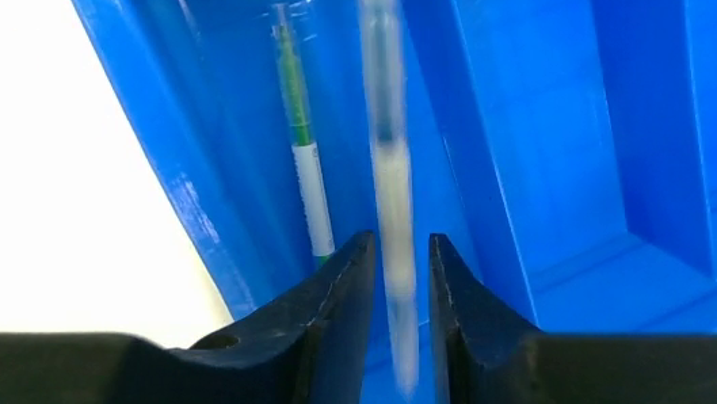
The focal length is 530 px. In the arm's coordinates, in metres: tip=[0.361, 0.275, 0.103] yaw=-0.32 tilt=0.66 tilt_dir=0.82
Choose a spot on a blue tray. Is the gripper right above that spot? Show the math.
Blue tray: at (622, 18)
Where the gripper would land: (347, 172)
Offset right in the image ≈ 0.112 m
Offset up in the image ≈ 0.062 m
Image right, in the arm's axes = (cos(yaw), sin(yaw)) = (cos(-0.32), sin(-0.32)) = (0.949, -0.315)
Image up, in the arm's axes = (-sin(yaw), cos(yaw)) = (0.315, 0.949)
Move = offset right × image right + offset up × image up = 0.112 × (0.949, -0.315) + 0.062 × (0.315, 0.949) = (0.126, 0.024) m
Target = tip + move = (0.361, 0.275) + (0.126, 0.024) = (0.487, 0.299) m
Distance to move = √(0.126² + 0.024²) = 0.128 m
Lined up (within 0.02 m)? 0.128 ≥ 0.02, so no
